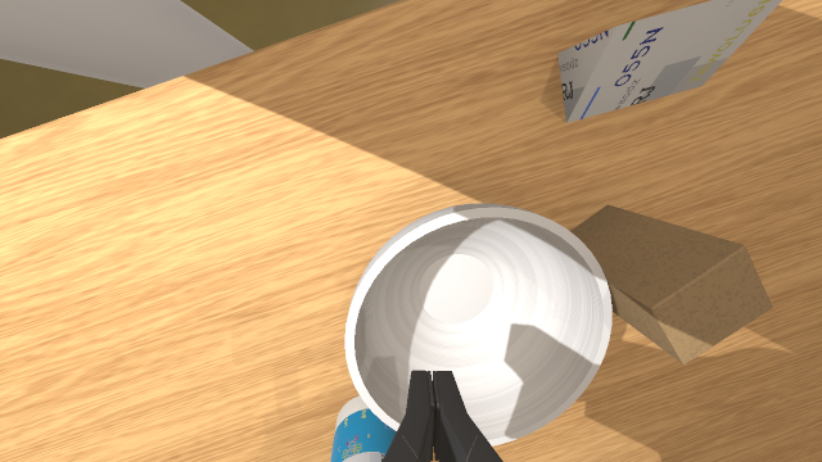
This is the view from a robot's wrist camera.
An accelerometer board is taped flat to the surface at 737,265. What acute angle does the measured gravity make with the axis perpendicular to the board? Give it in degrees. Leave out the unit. 0
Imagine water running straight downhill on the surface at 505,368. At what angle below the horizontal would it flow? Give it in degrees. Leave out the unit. 53
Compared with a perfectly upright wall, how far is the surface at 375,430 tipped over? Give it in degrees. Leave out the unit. 0
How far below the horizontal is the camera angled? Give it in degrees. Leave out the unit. 74
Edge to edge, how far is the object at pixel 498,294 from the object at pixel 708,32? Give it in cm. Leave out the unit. 7.3
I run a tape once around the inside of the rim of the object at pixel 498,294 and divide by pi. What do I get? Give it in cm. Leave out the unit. 13.1
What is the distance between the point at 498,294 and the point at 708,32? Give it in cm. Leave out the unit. 18.2
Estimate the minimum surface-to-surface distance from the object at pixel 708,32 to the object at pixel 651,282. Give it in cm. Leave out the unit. 6.0
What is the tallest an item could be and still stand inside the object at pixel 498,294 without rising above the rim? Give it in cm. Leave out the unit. 6.1
